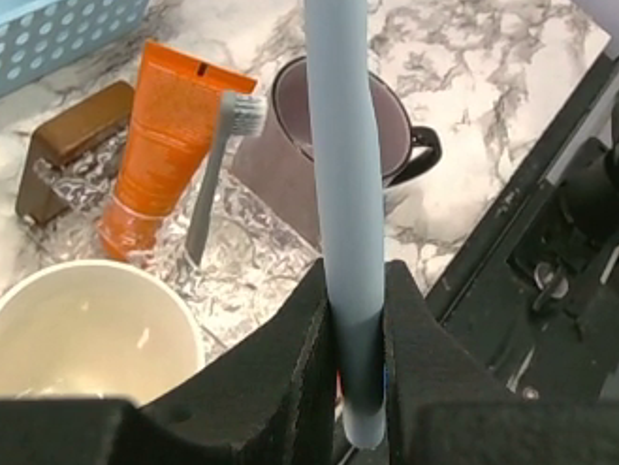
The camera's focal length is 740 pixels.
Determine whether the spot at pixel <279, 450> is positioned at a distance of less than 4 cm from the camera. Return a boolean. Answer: false
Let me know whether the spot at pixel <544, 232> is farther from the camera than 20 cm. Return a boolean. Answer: true
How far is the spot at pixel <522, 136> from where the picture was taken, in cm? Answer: Around 62.7 cm.
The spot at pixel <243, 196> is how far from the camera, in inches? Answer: About 18.0 in from the camera.
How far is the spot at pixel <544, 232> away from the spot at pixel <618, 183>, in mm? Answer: They're about 70 mm apart.
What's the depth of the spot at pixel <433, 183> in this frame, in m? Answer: Roughly 0.554 m from the viewpoint.
